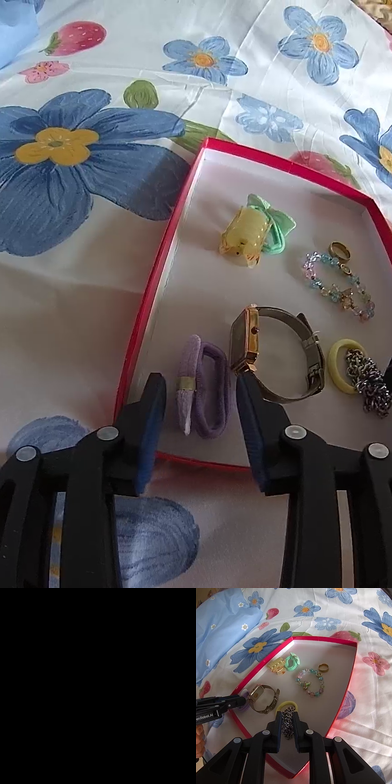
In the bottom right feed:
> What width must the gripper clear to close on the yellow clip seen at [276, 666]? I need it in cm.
Something like 4.0 cm.
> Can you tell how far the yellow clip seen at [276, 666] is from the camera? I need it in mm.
Looks like 208 mm.
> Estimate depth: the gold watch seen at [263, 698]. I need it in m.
The camera is 0.191 m from the gold watch seen at [263, 698].
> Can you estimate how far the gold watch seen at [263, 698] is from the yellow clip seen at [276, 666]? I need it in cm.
It's about 7.5 cm.
